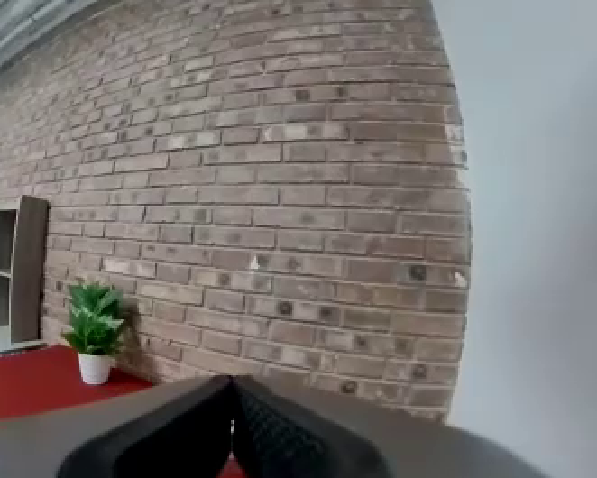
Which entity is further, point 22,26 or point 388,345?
point 22,26

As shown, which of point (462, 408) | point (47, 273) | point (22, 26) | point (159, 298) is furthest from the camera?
point (22, 26)

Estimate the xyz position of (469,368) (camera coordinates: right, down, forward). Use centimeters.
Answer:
(40.9, 29.1, 57.1)

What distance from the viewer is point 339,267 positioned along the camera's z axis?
67.9 cm

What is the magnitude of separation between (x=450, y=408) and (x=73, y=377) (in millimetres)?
1043

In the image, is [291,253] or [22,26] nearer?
[291,253]

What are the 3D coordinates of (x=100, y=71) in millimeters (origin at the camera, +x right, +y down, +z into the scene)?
(-840, -773, 886)

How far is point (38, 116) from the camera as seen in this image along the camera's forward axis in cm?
93.2

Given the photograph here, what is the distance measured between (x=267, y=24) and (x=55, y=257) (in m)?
1.20

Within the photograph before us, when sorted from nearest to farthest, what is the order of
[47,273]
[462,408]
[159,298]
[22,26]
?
1. [462,408]
2. [159,298]
3. [47,273]
4. [22,26]

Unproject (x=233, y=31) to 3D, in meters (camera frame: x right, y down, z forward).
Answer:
(-0.192, -0.730, 0.800)

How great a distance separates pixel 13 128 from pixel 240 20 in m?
1.46

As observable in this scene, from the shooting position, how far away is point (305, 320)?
675mm

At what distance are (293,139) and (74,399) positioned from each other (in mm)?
910

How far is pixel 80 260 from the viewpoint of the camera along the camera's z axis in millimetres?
791

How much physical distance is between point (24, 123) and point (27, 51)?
2.525ft

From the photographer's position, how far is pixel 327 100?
2.388 ft

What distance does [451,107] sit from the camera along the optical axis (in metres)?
0.68

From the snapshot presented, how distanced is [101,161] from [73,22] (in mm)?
1167

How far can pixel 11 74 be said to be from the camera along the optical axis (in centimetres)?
107.1

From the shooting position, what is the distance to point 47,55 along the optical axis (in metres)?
1.00

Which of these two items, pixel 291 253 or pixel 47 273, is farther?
pixel 47 273

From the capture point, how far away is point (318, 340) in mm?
666
